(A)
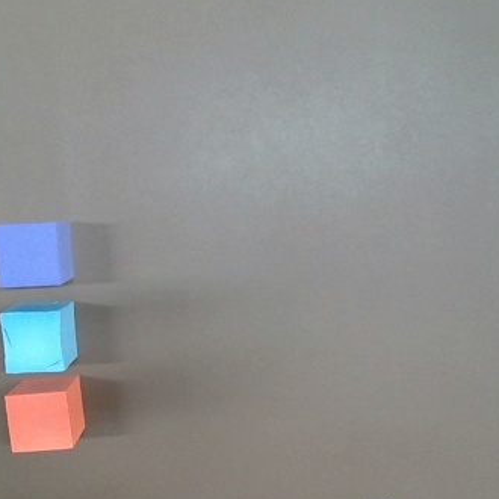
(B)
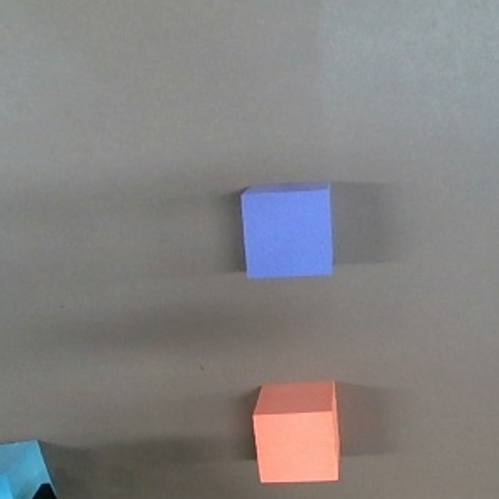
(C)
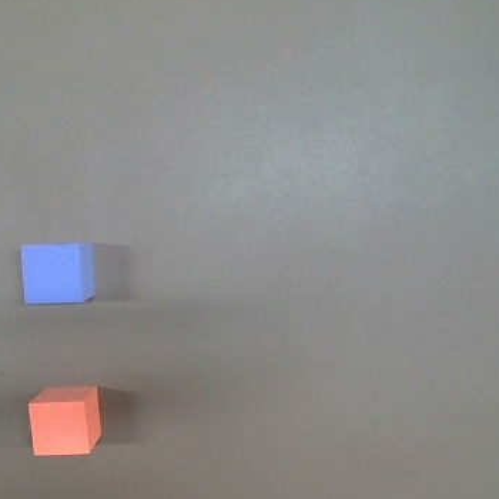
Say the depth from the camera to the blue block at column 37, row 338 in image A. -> about 569 mm
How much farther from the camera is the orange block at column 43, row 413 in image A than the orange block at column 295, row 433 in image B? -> 77 mm
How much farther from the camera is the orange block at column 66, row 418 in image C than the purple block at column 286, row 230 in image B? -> 140 mm
